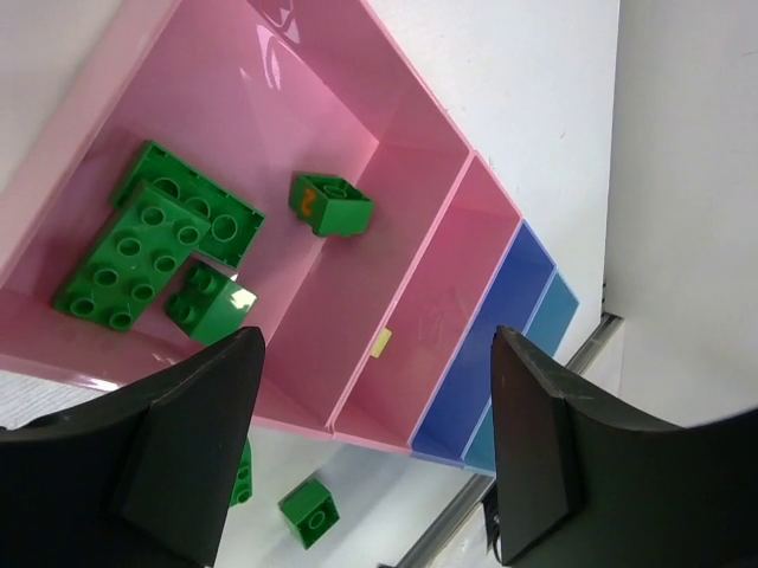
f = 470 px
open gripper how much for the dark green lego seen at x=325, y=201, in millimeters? 45 mm
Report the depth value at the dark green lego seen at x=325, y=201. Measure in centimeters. 23 cm
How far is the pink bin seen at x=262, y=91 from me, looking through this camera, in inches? 9 in
